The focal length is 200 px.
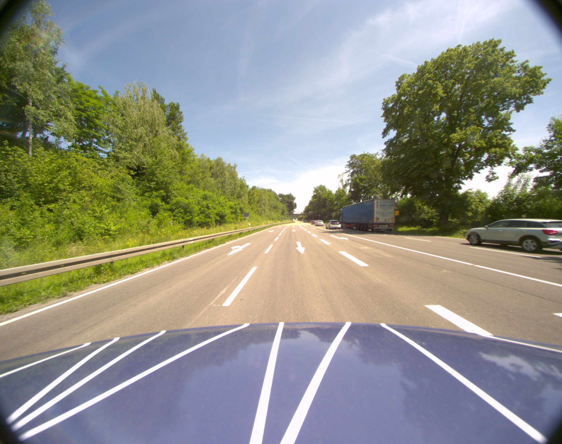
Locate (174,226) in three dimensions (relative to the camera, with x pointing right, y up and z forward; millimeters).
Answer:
(-9873, -188, 18173)

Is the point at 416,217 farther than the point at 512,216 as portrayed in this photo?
Yes

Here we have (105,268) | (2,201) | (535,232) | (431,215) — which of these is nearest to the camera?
(105,268)

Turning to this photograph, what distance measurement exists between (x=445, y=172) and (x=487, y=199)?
898 centimetres

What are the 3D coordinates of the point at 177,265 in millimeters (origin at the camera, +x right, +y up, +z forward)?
(-4271, -1700, 8066)

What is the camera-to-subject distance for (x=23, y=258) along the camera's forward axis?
693 centimetres

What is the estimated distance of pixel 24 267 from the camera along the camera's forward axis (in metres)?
6.45

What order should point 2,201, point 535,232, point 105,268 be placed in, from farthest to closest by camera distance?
point 2,201 → point 535,232 → point 105,268

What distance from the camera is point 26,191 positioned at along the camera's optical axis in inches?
410

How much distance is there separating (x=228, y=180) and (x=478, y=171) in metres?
39.6

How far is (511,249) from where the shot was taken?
407 inches

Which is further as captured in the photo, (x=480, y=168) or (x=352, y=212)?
(x=352, y=212)

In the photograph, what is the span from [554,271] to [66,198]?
22.1 metres

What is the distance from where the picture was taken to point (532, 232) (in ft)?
28.2

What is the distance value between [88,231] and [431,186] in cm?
2869

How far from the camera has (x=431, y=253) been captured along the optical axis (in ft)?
30.6

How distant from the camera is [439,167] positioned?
19181 mm

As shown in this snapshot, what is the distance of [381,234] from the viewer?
21.3m

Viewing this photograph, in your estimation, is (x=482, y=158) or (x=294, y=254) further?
(x=482, y=158)

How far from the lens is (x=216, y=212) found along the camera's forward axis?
2442 cm

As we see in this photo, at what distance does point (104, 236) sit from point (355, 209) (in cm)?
2898

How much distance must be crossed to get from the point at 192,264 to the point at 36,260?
4.74 metres

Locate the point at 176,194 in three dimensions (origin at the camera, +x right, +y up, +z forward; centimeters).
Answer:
(-1057, 293, 1973)
